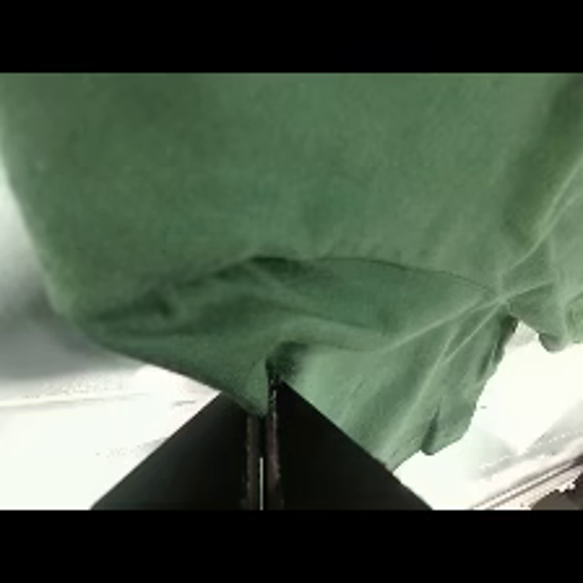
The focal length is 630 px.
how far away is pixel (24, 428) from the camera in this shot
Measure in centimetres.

13.8

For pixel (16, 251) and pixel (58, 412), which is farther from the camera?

pixel (58, 412)

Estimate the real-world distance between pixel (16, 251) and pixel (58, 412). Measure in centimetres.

4.7

